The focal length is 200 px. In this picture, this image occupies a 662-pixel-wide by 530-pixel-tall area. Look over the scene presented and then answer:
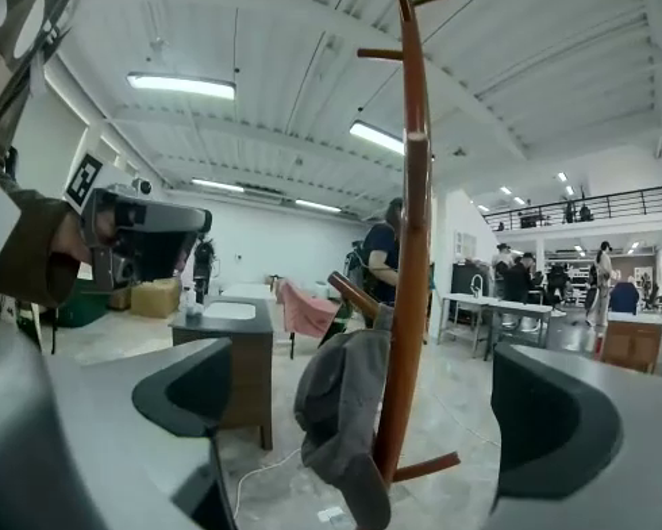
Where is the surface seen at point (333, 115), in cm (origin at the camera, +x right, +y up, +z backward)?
(-0.9, 181.6, -211.7)

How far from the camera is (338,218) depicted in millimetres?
5549

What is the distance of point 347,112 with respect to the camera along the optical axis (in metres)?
2.03

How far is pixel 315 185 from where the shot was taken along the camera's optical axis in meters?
4.54

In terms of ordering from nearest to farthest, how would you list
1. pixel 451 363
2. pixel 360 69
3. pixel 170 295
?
1. pixel 360 69
2. pixel 451 363
3. pixel 170 295

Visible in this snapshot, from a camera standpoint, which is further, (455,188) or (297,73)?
(455,188)

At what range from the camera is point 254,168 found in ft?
12.72

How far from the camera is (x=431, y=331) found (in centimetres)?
315.6

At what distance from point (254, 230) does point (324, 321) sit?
3773 mm

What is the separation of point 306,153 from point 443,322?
3.47 m

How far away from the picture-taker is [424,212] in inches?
7.43

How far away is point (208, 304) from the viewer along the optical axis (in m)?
1.26

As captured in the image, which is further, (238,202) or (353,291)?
(238,202)

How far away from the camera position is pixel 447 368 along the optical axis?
207.9cm

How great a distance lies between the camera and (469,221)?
418.3 centimetres

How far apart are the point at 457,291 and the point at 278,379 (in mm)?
2968

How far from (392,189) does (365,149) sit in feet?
5.42

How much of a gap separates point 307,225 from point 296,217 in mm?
357

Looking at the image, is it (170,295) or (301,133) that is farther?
(170,295)

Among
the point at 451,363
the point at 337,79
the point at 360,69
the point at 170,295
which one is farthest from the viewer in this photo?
the point at 170,295

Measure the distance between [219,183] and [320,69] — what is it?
366.6cm

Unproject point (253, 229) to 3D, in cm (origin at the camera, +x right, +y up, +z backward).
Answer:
(-200.7, 89.5, -507.6)

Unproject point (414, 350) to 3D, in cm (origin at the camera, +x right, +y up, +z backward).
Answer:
(8.2, -8.8, -18.9)
